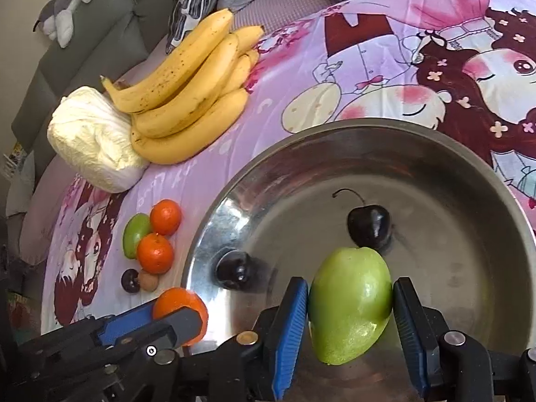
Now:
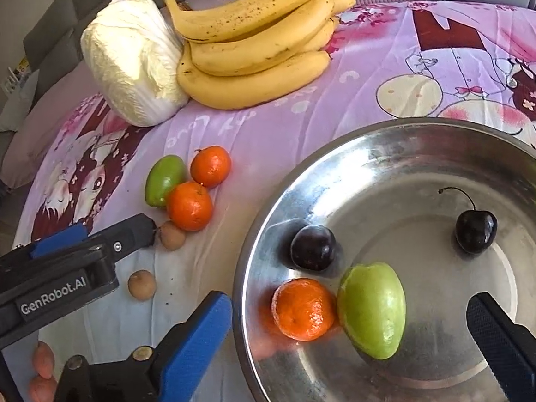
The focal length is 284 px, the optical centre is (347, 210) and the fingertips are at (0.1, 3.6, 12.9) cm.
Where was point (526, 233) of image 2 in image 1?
[435, 216]
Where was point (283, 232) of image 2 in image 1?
[211, 261]
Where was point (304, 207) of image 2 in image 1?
[226, 237]
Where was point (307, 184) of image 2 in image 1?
[222, 217]
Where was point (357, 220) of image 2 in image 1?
[271, 239]
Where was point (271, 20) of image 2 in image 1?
[187, 77]
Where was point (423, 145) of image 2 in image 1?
[315, 155]
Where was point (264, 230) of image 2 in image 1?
[194, 264]
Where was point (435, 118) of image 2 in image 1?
[321, 126]
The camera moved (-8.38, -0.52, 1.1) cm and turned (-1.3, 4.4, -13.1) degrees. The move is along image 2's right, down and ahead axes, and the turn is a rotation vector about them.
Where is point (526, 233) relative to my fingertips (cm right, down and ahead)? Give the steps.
Match in image 1: (435, 216)
Lens distortion: too large to triangulate
Estimated depth ≈ 16.8 cm
Right of the camera ≈ 12.5 cm
Down from the camera ≈ 1.6 cm
Offset = (right, down, depth) - fingertips = (12.5, 1.6, 16.8) - (0.1, 3.6, 12.9) = (12.4, -2.0, 3.9) cm
Would closing now pinch that exact spot? no
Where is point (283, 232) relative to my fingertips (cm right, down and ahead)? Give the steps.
Match in image 1: (211, 261)
Lens distortion: too large to triangulate
Estimated depth ≈ 18.0 cm
Right of the camera = (x - centre x) · depth / focal length = (283 - 347) · 18.0 / 284 = -4.1 cm
Down from the camera = (y - centre y) · depth / focal length = (232 - 210) · 18.0 / 284 = 1.4 cm
Offset = (right, down, depth) - fingertips = (-4.1, 1.4, 18.0) - (0.1, 3.6, 12.9) = (-4.2, -2.2, 5.1) cm
Would closing now pinch that exact spot? no
